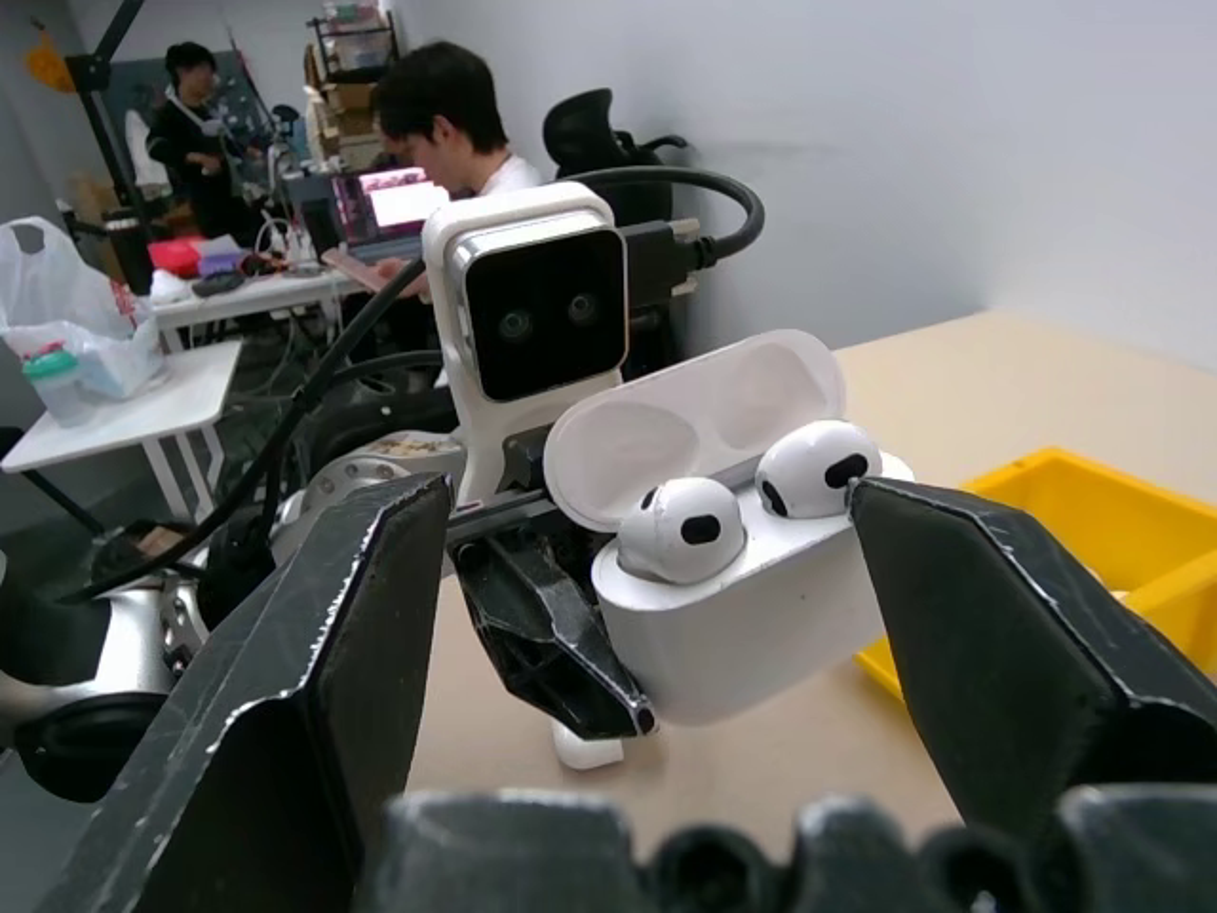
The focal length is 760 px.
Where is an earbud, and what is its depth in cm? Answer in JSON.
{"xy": [681, 533], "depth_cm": 11.3}
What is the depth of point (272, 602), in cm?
6.6
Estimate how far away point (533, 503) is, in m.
0.17
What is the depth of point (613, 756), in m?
0.36
